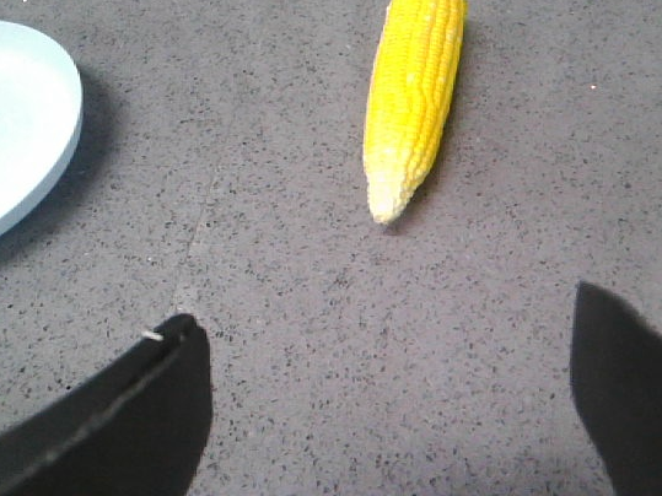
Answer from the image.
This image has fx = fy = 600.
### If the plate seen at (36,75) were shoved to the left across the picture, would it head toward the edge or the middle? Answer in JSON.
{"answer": "the edge"}

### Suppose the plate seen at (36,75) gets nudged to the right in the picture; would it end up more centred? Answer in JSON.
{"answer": "yes"}

